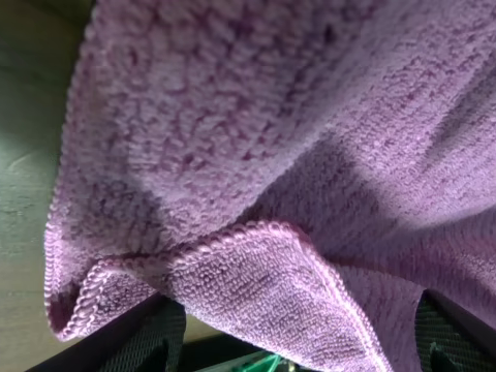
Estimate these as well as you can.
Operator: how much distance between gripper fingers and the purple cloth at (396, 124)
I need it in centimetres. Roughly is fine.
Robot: Roughly 6 centimetres.
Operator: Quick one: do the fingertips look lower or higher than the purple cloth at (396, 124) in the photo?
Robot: Lower.
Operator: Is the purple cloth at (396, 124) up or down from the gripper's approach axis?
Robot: Up.
